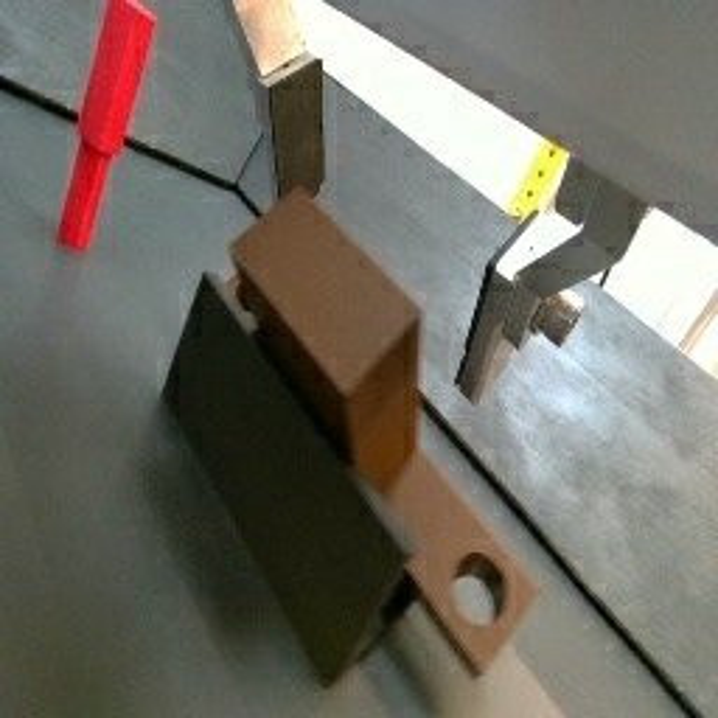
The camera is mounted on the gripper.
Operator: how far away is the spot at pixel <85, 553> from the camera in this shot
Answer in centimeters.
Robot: 12.8
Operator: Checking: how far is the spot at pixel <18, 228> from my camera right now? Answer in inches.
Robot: 8.6
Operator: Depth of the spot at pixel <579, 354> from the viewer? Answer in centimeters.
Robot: 38.8
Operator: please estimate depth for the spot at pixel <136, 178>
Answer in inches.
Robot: 14.4
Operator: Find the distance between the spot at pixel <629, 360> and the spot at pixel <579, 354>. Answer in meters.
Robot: 0.042
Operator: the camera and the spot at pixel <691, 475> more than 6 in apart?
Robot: yes
